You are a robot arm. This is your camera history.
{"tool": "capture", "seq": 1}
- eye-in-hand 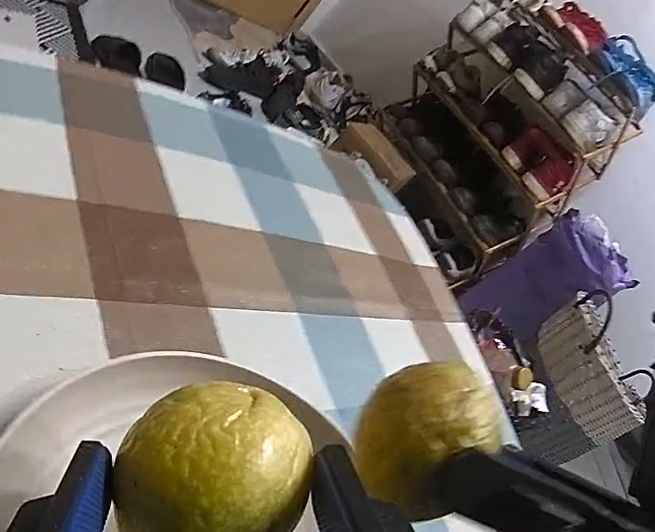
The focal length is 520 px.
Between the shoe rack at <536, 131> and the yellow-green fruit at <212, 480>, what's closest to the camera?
yellow-green fruit
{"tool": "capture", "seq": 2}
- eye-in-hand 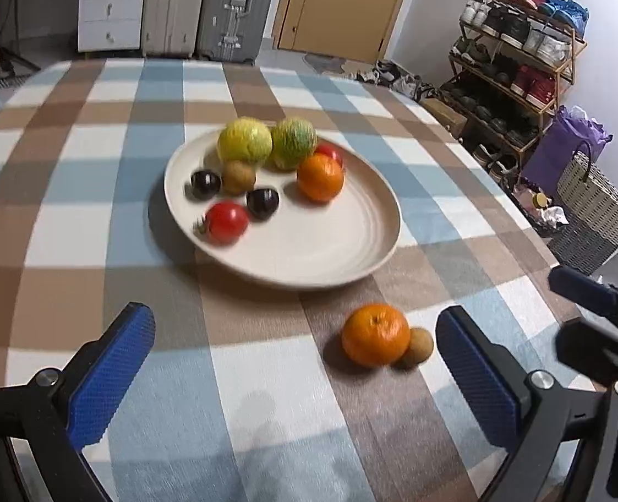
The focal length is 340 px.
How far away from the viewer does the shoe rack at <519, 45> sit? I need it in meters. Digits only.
1.31
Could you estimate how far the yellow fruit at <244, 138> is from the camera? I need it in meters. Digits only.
0.31
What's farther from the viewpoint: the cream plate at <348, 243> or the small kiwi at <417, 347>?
cream plate
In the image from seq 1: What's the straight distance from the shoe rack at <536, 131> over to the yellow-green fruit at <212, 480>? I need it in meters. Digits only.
1.86
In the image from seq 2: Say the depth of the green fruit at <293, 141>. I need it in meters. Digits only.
0.34
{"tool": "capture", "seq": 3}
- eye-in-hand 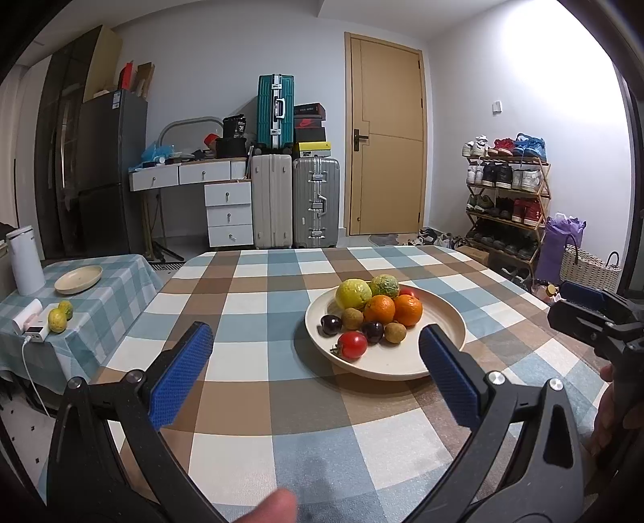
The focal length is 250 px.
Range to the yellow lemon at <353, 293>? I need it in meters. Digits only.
0.36
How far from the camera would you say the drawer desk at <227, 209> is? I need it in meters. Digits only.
2.00
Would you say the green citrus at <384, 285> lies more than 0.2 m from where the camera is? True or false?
true
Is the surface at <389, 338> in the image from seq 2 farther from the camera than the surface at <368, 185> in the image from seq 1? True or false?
false
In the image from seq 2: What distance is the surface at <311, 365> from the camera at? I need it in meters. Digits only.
0.23
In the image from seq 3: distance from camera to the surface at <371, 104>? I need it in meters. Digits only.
2.53
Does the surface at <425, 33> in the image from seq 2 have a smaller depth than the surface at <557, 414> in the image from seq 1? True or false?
false
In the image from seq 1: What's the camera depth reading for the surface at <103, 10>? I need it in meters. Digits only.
1.69
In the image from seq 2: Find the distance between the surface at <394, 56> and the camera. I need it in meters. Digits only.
2.74
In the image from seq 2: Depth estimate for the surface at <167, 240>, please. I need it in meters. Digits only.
0.27
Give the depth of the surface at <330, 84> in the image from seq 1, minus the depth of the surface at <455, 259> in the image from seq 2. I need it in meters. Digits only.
1.91
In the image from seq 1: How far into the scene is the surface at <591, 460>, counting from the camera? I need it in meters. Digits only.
2.22
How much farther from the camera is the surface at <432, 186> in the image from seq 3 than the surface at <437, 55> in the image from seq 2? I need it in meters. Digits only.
0.67
